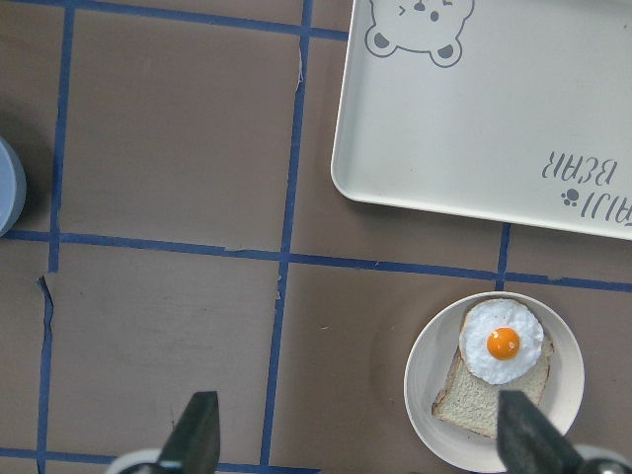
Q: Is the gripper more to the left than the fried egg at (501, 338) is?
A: Yes.
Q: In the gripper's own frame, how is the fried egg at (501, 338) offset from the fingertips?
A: 17.5 cm to the right, 8.2 cm down, 31.1 cm forward.
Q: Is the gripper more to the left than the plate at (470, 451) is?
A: Yes.
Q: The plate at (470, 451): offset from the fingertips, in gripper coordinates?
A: 15.4 cm to the right, 21.8 cm down, 32.7 cm forward.
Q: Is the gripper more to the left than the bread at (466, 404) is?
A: Yes.
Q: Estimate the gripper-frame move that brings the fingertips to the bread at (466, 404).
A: 14.6 cm to the right, 15.9 cm down, 32.2 cm forward.
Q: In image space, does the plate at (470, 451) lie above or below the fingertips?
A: Below.
